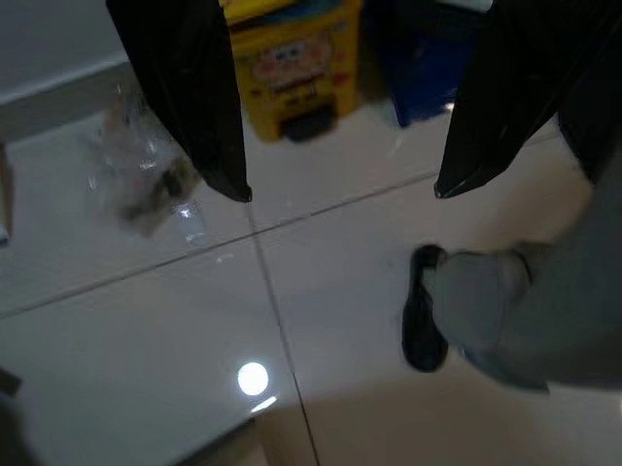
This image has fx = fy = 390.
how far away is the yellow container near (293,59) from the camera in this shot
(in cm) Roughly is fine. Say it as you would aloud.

fifty-three centimetres

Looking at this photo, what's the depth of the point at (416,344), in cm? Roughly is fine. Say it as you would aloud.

fifty-nine centimetres

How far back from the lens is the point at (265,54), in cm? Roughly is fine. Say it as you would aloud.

fifty-one centimetres

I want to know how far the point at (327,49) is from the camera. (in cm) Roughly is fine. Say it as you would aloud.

fifty-three centimetres

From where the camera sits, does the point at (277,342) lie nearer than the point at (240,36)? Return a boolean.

false

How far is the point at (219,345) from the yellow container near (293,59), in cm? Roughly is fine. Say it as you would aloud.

forty-five centimetres

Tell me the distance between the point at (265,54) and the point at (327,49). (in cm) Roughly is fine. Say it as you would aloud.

nine centimetres

